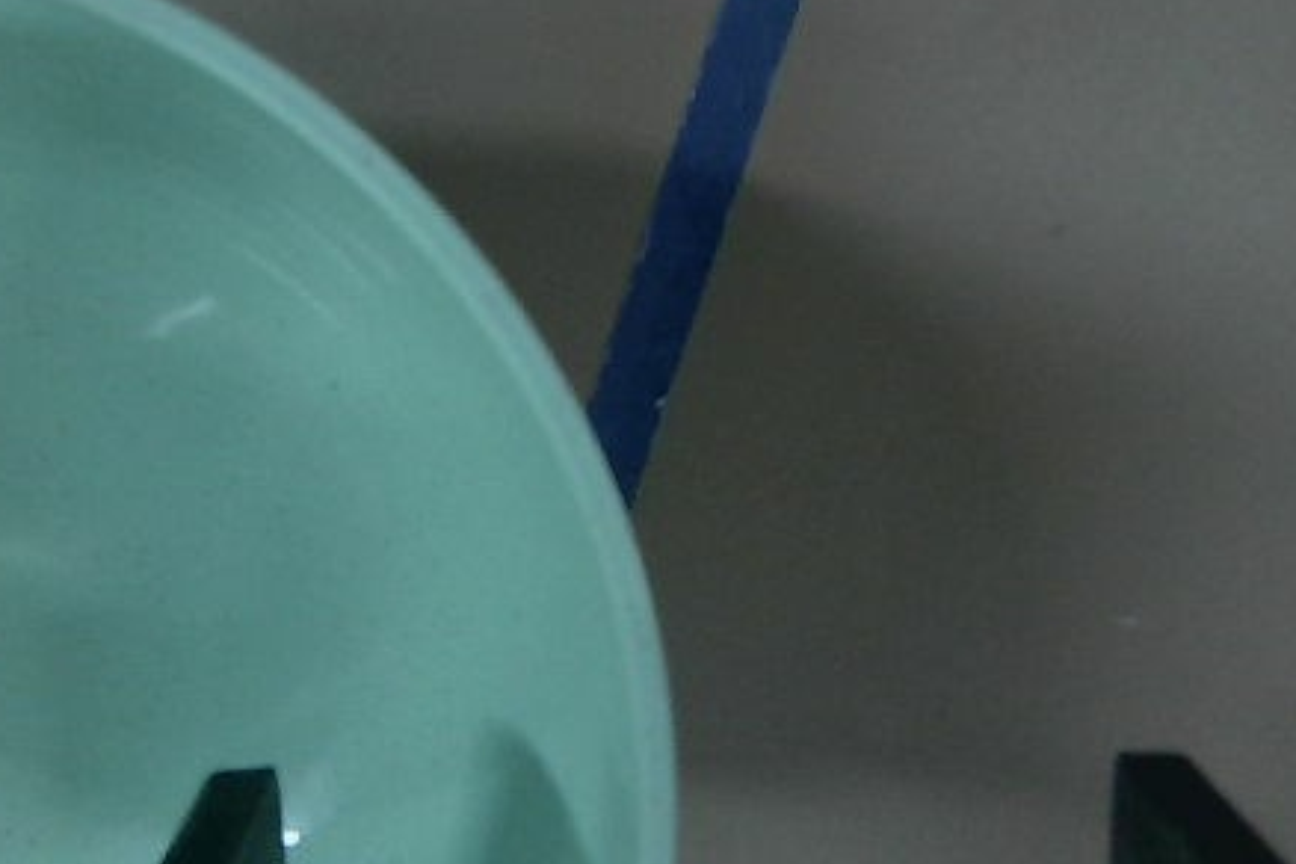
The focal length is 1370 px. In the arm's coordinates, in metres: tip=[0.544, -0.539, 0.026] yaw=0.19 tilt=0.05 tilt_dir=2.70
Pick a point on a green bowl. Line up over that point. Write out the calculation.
Green bowl: at (96, 445)
Where the gripper would land: (683, 714)
Gap right in the picture ~ -0.075 m
Gap up in the picture ~ 0.040 m
Picture right, in the arm's axes = (cos(yaw), sin(yaw)) = (cos(0.19), sin(0.19)) = (0.982, 0.189)
Picture up, in the arm's axes = (-sin(yaw), cos(yaw)) = (-0.189, 0.982)
Move = gap right * picture right + gap up * picture up = -0.075 * (0.982, 0.189) + 0.040 * (-0.189, 0.982) = (-0.081, 0.025) m
Target = tip + move = (0.544, -0.539) + (-0.081, 0.025) = (0.463, -0.514) m
Distance to move = sqrt((-0.081)**2 + 0.025**2) = 0.085 m
Lined up before the move (within 0.02 m)? 0.085 >= 0.02, so no
